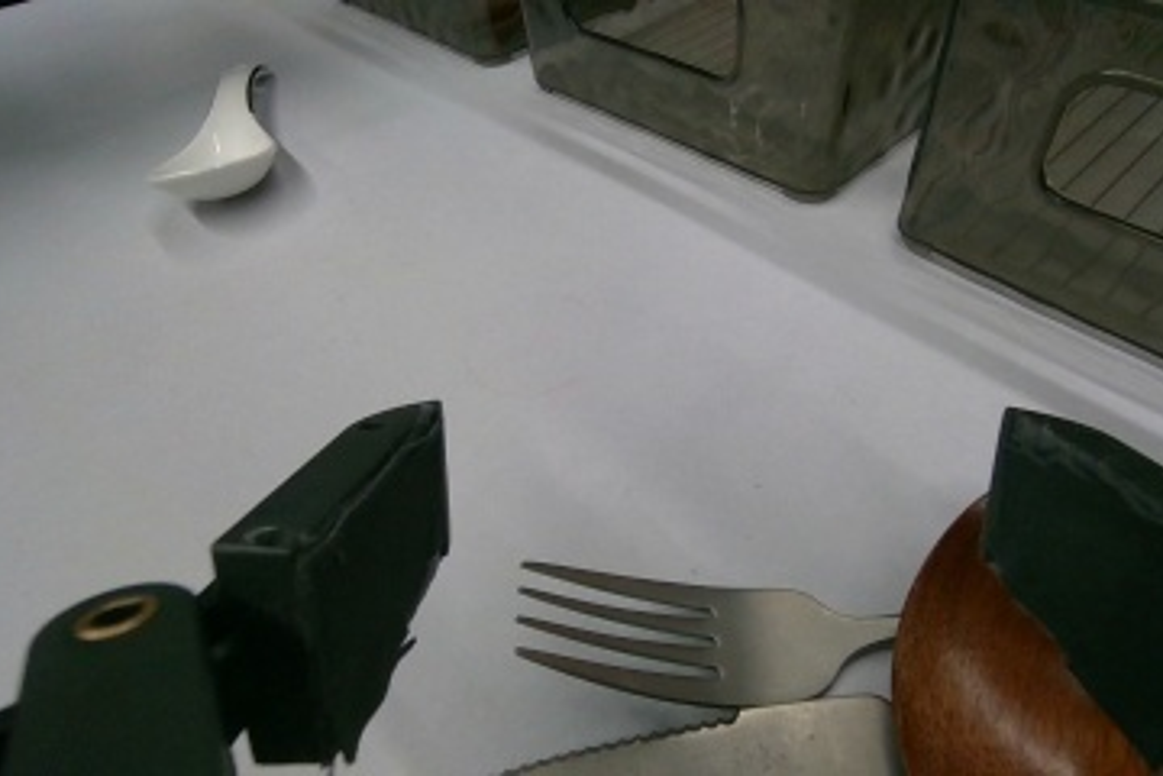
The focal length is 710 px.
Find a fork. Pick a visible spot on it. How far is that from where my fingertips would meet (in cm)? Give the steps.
Where the fingertips would meet: at (701, 429), depth ≈ 11.2 cm
Fork: at (767, 645), depth ≈ 13.4 cm
Ahead = object depth - fingertip depth = 13.4 - 11.2 = 2.2 cm
Right of the fingertips ≈ 1.4 cm
Down from the fingertips ≈ 4.3 cm
Total distance = √(ahead² + right² + down²) = √(2.2² + 1.4² + 4.3²) = 5.0 cm
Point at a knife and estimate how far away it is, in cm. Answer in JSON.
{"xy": [828, 735], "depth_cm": 12.2}
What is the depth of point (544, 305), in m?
0.207
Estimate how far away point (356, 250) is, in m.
0.233
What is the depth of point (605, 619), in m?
0.141
